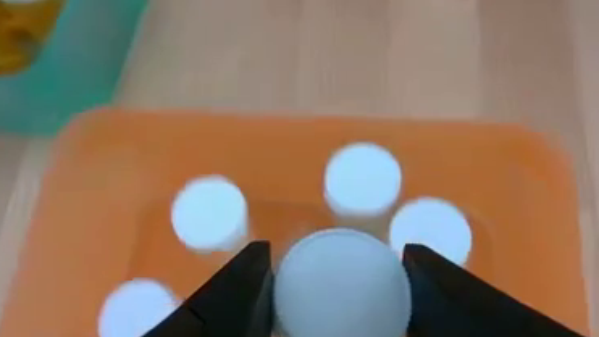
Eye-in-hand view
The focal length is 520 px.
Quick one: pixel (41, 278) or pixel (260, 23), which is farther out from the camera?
Probably pixel (260, 23).

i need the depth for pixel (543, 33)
Approximately 11.0 inches.

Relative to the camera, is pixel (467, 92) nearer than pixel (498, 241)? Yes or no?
no

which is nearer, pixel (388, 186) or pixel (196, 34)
Pixel (388, 186) is closest.

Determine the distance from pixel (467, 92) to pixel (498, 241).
approx 3.2 inches

